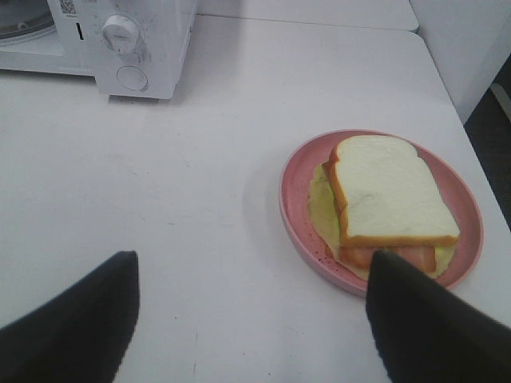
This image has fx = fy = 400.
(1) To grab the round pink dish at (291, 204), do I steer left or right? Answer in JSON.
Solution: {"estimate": "right"}
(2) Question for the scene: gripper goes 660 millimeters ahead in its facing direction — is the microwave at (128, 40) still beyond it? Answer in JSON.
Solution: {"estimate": false}
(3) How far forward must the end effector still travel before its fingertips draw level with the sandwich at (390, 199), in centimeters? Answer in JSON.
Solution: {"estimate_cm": 25.3}
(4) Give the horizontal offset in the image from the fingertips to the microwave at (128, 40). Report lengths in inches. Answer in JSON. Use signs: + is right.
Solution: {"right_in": -5.1}
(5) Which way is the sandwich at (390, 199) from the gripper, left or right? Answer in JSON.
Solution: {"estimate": "right"}
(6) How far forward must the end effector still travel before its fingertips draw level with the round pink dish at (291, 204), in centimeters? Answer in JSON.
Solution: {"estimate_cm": 28.6}
